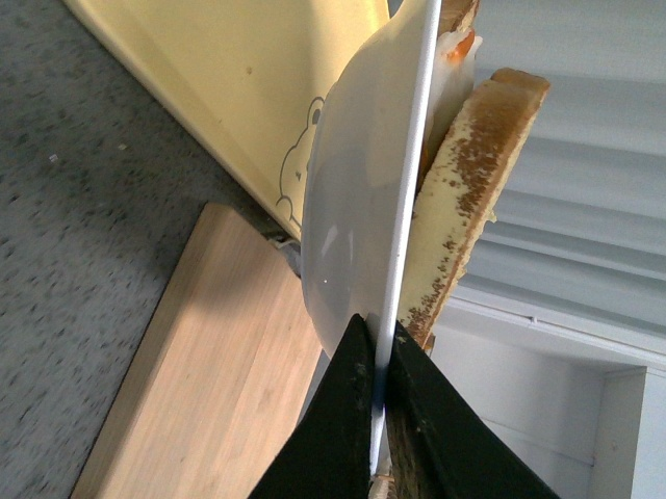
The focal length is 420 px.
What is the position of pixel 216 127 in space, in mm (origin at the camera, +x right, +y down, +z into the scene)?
(-55, -61, 195)

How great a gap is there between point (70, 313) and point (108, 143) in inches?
2.52

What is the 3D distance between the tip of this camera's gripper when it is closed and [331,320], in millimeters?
23

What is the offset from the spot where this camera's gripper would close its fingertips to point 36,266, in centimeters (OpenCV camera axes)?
(-10.7, -1.8, 3.5)

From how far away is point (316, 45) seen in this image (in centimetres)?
26.5

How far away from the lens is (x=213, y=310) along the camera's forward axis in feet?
0.703

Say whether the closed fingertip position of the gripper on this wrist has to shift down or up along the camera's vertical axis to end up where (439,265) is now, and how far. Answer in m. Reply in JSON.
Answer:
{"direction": "up", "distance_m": 0.019}

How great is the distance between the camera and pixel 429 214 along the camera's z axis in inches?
4.58

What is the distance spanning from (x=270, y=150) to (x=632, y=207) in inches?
24.22

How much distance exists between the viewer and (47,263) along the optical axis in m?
0.139

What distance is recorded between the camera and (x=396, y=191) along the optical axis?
82 millimetres

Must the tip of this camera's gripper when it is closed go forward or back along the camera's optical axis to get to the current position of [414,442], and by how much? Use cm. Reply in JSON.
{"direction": "back", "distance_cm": 3.5}

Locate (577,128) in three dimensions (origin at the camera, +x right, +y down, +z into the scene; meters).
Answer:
(0.297, -0.155, 0.500)

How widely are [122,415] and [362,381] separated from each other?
149mm

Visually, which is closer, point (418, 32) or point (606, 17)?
point (418, 32)

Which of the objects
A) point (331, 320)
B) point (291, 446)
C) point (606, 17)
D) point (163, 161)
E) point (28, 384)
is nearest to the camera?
point (291, 446)

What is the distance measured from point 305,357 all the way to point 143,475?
19.3 cm

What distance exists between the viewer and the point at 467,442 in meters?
0.063

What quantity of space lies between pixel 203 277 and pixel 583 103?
465 millimetres

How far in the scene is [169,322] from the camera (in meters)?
0.192

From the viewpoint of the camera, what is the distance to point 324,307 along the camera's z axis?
0.128 m

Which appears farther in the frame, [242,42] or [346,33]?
[346,33]

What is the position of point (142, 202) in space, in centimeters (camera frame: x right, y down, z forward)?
(-7.9, -2.2, 17.2)

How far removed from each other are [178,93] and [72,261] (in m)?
0.077

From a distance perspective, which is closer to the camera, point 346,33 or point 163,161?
point 163,161

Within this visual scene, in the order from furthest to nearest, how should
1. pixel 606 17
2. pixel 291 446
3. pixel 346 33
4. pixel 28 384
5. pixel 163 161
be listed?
1. pixel 606 17
2. pixel 346 33
3. pixel 163 161
4. pixel 28 384
5. pixel 291 446

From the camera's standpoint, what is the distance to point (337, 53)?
301 millimetres
